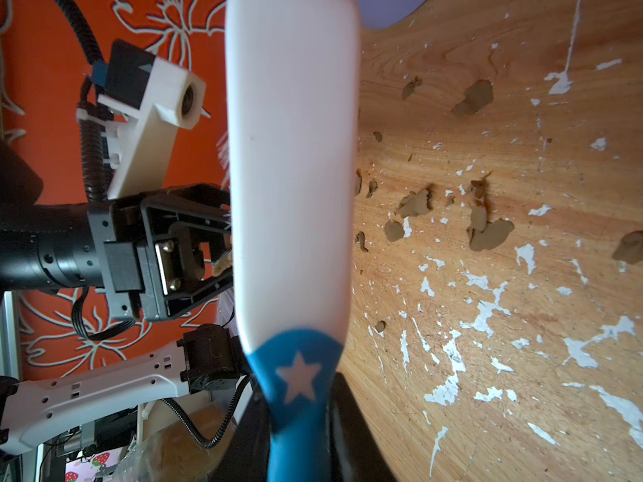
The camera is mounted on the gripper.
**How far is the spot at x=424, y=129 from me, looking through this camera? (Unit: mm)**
The camera is 259 mm from the spot at x=424, y=129.

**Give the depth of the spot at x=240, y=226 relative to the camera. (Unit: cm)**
6.3 cm or so.

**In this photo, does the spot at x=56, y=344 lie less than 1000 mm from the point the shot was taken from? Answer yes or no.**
Yes.

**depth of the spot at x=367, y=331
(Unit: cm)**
Close to 31.3 cm.

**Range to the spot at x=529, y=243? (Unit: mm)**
That's 198 mm.

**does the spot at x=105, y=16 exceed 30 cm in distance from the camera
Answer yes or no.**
Yes.

